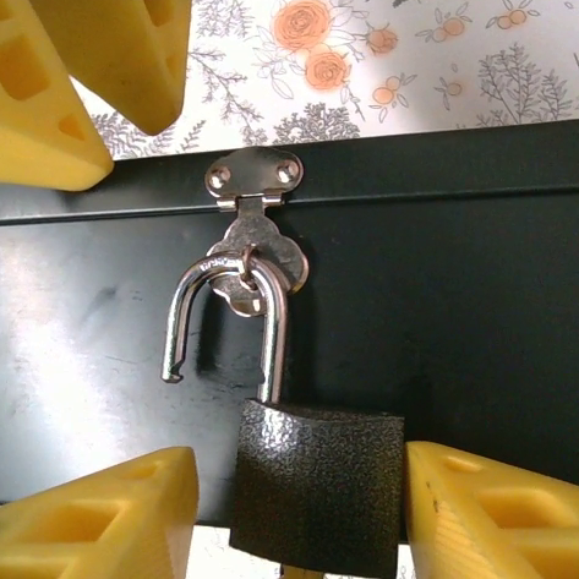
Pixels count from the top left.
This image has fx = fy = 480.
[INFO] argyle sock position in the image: Not in this picture.
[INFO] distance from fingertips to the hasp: 6.3cm.
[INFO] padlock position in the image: (320, 487)
